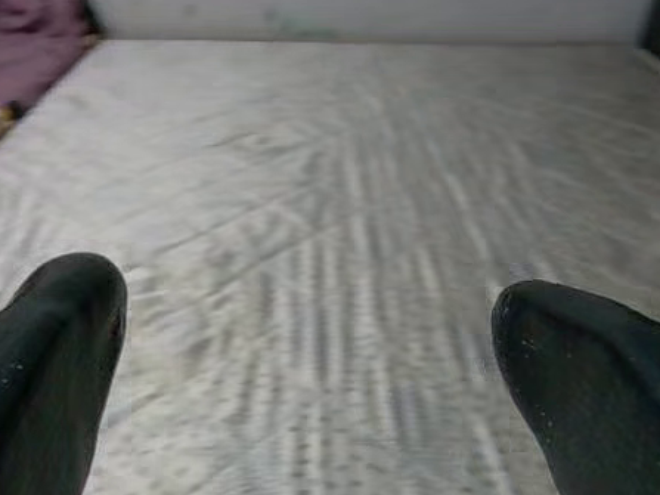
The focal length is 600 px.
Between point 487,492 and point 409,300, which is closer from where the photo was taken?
point 487,492

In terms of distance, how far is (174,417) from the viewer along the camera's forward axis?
20.40 inches

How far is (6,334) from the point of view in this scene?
69 millimetres

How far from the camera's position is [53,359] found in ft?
0.23

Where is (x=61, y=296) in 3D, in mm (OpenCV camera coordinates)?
(-37, 7, 79)

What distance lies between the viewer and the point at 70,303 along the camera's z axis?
0.08m

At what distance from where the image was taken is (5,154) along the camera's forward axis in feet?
2.93

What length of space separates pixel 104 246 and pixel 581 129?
2.634ft

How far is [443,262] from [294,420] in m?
0.29

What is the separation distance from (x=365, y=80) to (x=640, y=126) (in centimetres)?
48.9

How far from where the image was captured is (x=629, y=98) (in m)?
1.18

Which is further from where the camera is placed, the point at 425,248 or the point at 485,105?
the point at 485,105

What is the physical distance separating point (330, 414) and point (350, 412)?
0.73 inches

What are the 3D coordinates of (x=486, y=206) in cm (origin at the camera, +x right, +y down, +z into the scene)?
(21.0, -5.5, 83.9)

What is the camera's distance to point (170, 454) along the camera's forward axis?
488 mm

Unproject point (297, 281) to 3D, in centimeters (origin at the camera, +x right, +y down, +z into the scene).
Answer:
(-3.8, 4.0, 68.1)

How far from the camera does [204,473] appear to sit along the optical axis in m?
0.48

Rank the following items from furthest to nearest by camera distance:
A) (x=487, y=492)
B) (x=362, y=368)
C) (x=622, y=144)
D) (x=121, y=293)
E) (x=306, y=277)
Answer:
(x=622, y=144)
(x=306, y=277)
(x=362, y=368)
(x=487, y=492)
(x=121, y=293)

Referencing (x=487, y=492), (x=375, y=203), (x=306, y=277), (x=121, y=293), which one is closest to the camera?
(x=121, y=293)

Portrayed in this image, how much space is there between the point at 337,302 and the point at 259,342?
104mm

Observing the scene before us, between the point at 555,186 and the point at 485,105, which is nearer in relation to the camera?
the point at 555,186

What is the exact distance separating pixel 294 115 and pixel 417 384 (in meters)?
0.61

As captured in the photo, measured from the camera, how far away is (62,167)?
87.0cm
